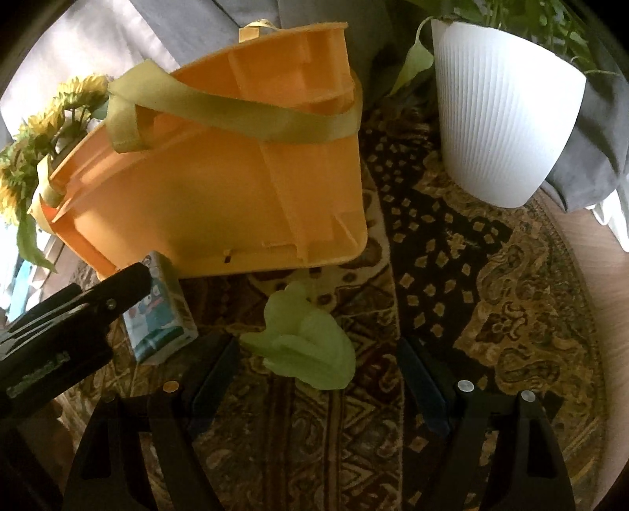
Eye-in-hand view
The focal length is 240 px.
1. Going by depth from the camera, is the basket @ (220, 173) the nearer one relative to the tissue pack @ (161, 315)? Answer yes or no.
Yes
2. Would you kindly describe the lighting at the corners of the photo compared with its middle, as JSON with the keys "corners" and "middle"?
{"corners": "darker", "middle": "brighter"}
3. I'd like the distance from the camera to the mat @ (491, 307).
About 0.130 m.
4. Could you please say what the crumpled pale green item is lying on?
The patterned rug.
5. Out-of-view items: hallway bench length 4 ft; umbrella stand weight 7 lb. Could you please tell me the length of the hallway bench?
4 ft
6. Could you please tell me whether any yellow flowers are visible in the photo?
Yes, on the left.
